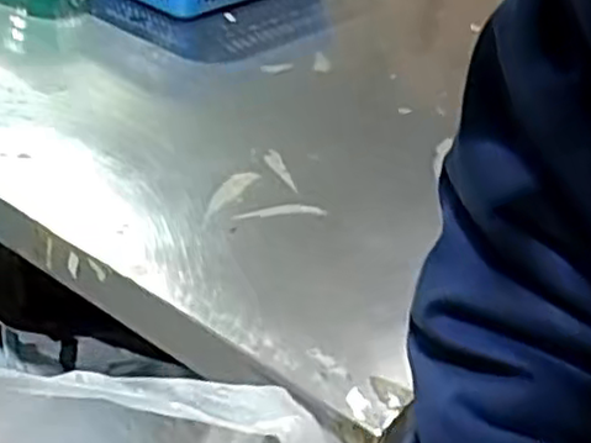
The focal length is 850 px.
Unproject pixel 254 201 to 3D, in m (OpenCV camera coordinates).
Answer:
(-0.031, -0.015, 0.649)

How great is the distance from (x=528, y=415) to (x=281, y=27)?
2.126 feet

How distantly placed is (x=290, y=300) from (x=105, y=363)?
18.07 inches

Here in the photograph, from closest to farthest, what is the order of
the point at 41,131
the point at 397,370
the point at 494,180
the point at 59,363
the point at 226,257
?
the point at 494,180 → the point at 397,370 → the point at 226,257 → the point at 41,131 → the point at 59,363

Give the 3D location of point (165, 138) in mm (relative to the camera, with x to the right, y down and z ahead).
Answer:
(-110, -70, 724)

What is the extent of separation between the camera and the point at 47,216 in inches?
24.13

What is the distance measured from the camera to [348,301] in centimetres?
57.7

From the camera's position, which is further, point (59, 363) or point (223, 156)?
point (59, 363)

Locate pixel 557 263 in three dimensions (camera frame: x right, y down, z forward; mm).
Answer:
(105, 17, 343)

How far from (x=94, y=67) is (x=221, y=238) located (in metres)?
0.280

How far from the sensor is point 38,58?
0.801 meters

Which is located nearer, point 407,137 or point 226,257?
point 226,257

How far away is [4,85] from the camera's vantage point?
2.456 feet

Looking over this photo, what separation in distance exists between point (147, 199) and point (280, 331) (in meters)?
0.163

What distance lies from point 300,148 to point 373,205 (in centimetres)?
9.2

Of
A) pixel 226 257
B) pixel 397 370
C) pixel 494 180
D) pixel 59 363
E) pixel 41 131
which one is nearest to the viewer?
pixel 494 180

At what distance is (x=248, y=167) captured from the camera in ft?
2.264

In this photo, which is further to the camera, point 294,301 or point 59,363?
point 59,363

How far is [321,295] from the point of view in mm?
579

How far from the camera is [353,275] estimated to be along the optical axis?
59.9cm

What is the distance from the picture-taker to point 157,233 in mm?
606

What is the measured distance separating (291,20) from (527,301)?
0.640 metres

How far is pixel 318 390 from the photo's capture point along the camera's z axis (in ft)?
1.675
